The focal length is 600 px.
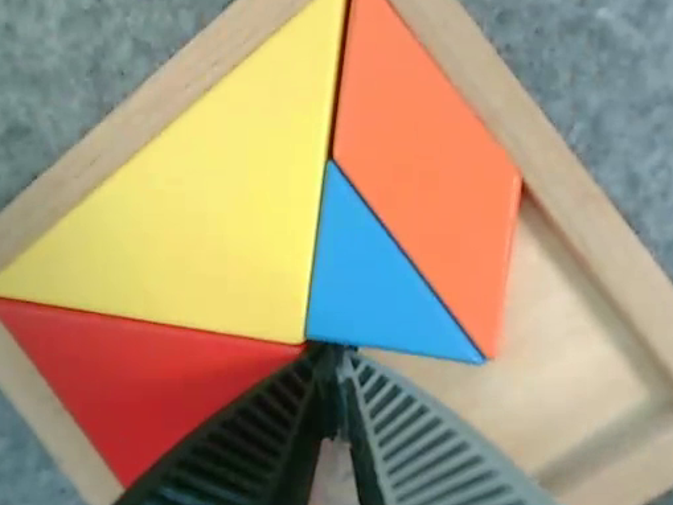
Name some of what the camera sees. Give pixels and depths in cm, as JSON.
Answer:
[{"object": "wooden tray", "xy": [581, 337], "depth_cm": 11.5}]

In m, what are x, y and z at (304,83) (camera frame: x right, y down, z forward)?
(-0.006, -0.032, 0.115)

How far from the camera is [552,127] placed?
10.8cm

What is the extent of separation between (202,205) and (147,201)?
0.47 inches

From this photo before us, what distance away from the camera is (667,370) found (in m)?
0.11

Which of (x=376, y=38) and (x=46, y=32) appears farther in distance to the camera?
(x=46, y=32)

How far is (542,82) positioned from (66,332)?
0.356 feet

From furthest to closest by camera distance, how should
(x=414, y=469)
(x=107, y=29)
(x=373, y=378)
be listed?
(x=107, y=29), (x=373, y=378), (x=414, y=469)

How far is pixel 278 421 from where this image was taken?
104 millimetres

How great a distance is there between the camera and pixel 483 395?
119 mm

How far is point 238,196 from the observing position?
0.390 feet

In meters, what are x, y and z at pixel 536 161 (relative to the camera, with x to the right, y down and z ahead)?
(0.036, -0.016, 0.108)

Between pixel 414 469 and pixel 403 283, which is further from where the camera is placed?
pixel 403 283

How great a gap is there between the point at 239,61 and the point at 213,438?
0.231 feet

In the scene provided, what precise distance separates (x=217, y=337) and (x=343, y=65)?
0.06 meters

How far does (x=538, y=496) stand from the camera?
8.0cm

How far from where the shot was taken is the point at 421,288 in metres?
0.11

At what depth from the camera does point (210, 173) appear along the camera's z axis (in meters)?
0.12
